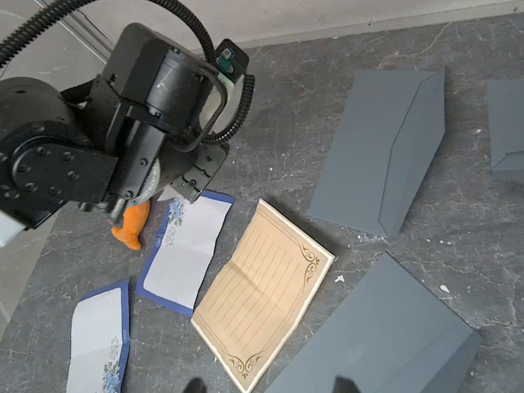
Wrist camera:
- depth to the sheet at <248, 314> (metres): 0.467
